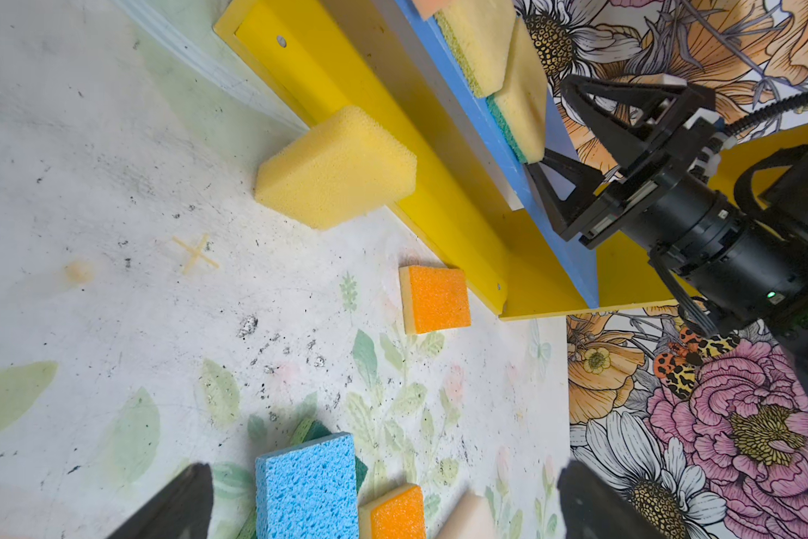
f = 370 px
### Tell me how wide the small yellow sponge near (x=344, y=169) is. Answer in cm.
I'd estimate 6.9 cm.

### Please estimate how far the small yellow sponge near (x=344, y=169) lies from the faint yellow cross near (x=196, y=250). Answer in cm.
I get 11.3 cm.

### What is the depth value of the small yellow sponge near (x=344, y=169) in cm?
Roughly 24.1 cm.

